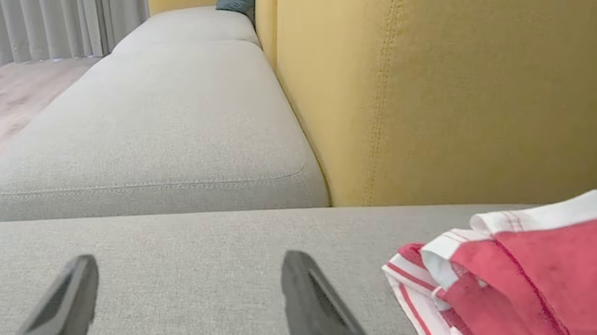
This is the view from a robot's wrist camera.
how much farther is point 313,50 compared to point 429,189
Measure in millimetres. Just the number.
263

Say the depth of point 91,148. Measure in millimetres. Just the number.
673

Answer this for the image: point 374,142 closer to the camera than point 168,82?
yep

Determine the distance from point 120,29 to point 91,148. Measure in millimetres. Just the number.
3293

Distance, point 429,189 to point 313,50 in millimetres? Just the number.
377

